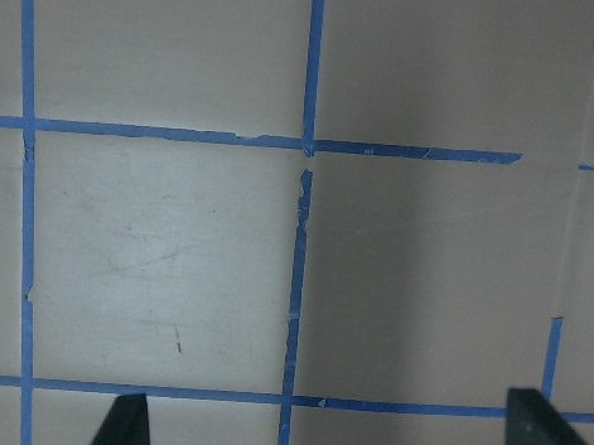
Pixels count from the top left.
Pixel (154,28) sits 473 mm from the camera.
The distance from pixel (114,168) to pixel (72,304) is 130 mm.
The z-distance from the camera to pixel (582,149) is 510 mm.
